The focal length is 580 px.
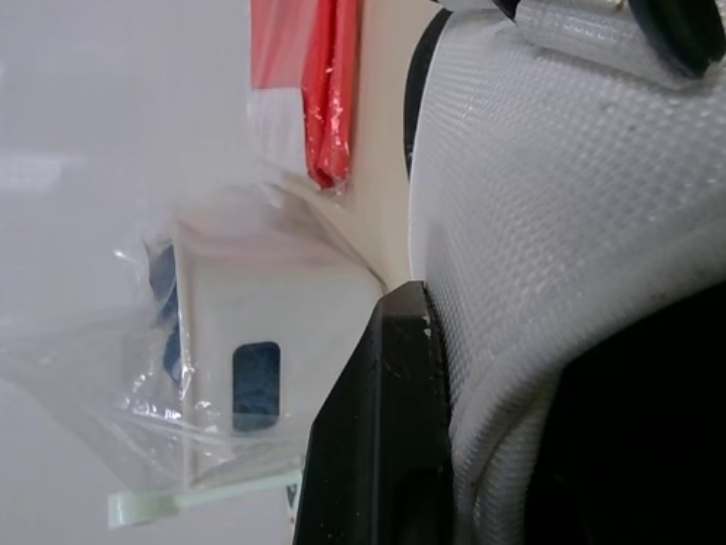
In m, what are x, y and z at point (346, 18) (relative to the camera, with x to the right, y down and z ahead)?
(-0.009, -0.135, 0.302)

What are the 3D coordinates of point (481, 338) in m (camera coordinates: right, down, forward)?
(0.013, 0.007, 0.063)

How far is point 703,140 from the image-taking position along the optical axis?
2.00 inches

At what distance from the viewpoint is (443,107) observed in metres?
0.09

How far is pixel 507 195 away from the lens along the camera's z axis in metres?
0.06

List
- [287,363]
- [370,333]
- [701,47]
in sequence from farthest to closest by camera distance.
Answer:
[287,363], [370,333], [701,47]

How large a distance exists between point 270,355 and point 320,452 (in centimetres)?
21.4

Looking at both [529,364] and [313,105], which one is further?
[313,105]

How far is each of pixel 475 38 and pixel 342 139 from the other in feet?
0.82

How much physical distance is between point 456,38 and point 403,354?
0.05 meters

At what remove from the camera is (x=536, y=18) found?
6.5 centimetres

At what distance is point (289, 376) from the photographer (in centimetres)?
27.3

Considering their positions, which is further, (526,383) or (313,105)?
(313,105)

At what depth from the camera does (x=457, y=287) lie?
7.0 centimetres

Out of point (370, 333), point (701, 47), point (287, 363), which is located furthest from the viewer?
point (287, 363)

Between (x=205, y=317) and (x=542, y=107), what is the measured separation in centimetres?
22.6

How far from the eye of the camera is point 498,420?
5.8cm

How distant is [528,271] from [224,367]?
229mm

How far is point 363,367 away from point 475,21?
0.05 m

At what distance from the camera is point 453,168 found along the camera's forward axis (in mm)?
78

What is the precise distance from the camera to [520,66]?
68mm

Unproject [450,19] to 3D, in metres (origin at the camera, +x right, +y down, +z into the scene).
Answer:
(0.014, -0.042, 0.093)

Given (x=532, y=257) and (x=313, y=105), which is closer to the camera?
(x=532, y=257)
